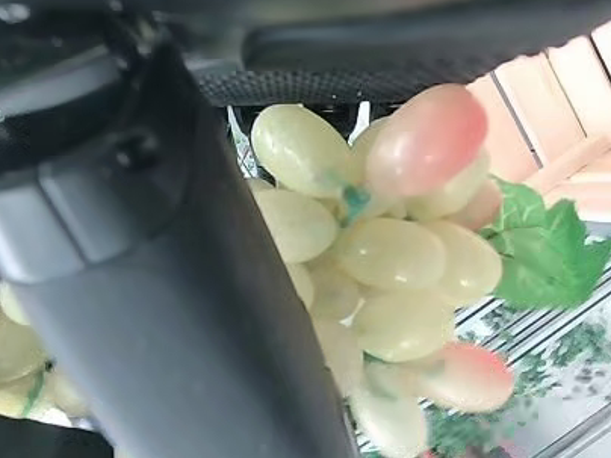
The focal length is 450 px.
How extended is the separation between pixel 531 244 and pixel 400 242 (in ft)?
0.26

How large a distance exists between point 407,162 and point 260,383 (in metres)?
0.06

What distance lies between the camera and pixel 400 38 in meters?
0.06

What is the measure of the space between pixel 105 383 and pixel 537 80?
1.941 feet

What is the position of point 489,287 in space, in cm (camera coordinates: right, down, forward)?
(4.7, 1.5, 12.0)

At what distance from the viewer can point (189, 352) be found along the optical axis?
2.59 inches

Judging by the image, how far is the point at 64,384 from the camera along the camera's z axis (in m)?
0.14

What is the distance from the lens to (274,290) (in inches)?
2.94

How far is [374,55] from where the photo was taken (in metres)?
0.06

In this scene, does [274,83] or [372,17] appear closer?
[372,17]

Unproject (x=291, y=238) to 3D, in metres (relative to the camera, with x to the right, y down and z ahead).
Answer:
(-0.004, 0.002, 0.105)

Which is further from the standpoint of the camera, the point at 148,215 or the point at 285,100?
the point at 285,100

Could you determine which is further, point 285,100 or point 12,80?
point 285,100

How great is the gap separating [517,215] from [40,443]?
16.7 centimetres

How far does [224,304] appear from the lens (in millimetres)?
66

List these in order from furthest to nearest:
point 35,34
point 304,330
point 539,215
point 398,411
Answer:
1. point 539,215
2. point 398,411
3. point 304,330
4. point 35,34

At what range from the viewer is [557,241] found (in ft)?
0.55

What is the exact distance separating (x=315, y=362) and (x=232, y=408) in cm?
1.9

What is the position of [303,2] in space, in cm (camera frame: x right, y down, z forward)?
(0.0, -2.4, 5.0)

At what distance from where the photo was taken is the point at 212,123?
0.204 feet

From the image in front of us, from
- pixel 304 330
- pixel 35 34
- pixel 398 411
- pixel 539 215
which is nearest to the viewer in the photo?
pixel 35 34

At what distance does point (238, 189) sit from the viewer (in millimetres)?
66

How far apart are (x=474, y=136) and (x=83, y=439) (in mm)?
134
